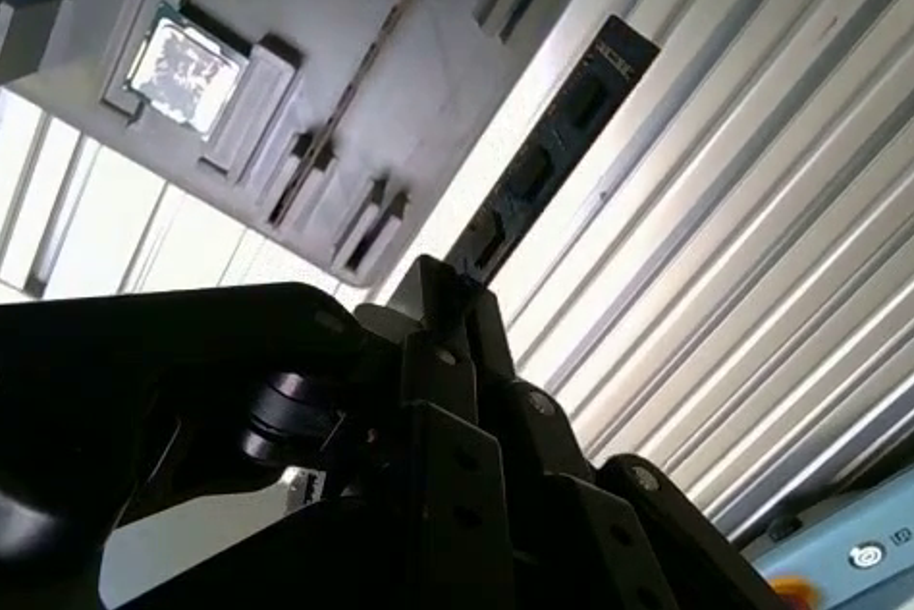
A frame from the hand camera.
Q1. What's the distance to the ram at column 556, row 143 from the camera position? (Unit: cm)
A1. About 13.8 centimeters.

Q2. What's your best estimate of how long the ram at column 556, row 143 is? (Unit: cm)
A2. About 5.4 centimeters.

